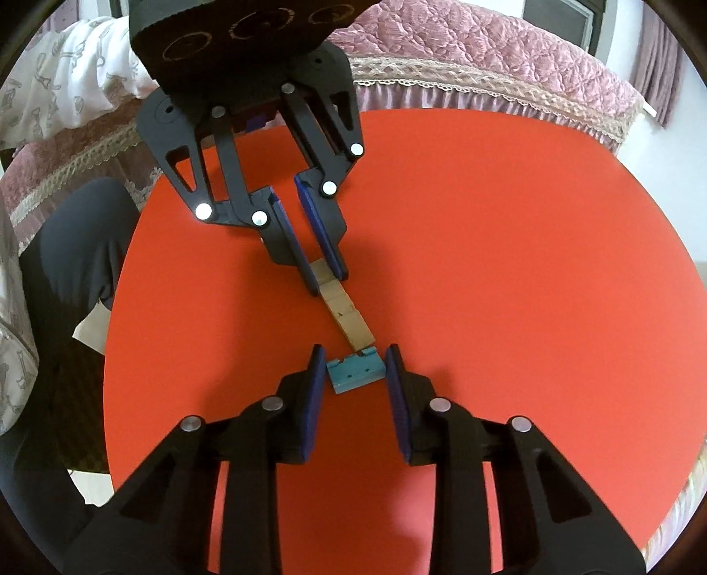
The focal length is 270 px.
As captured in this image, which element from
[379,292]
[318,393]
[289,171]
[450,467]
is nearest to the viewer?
[450,467]

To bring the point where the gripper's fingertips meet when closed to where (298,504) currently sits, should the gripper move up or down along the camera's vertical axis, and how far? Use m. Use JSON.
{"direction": "down", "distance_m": 0.062}

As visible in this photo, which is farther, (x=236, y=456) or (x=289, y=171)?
(x=289, y=171)

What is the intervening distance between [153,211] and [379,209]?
0.21 meters

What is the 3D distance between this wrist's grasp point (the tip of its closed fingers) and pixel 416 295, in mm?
50

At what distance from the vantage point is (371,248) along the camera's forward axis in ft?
0.54

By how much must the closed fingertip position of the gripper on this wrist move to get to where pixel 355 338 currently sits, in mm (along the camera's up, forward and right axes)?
(12, 2, 0)

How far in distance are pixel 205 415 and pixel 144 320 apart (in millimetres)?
82

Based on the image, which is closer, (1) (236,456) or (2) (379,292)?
(1) (236,456)

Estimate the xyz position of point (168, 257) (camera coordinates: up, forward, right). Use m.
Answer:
(0.022, 0.168, -0.138)

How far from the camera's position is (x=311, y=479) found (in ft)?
0.33

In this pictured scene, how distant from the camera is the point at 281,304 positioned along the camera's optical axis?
5.74 inches

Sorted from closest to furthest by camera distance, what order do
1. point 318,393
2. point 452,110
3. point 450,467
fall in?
point 450,467, point 318,393, point 452,110

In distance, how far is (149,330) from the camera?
5.42 inches

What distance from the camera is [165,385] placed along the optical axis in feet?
0.40

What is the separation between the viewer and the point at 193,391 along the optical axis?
0.12m

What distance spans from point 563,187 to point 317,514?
1.087ft

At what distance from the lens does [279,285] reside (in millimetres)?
153

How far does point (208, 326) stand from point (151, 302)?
5.6 centimetres

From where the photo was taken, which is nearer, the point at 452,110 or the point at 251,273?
the point at 251,273

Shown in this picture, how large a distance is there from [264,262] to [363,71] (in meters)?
0.30

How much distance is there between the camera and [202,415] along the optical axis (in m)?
0.11

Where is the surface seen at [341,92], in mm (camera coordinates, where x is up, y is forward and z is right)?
(111, 127, -7)

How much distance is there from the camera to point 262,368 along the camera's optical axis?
0.418 feet

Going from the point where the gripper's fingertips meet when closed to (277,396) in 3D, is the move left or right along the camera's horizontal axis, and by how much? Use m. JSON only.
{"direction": "left", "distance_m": 0.026}

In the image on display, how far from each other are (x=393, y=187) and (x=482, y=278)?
0.313 ft

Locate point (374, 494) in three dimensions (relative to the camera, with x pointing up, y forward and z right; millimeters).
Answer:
(-92, 95, 10)
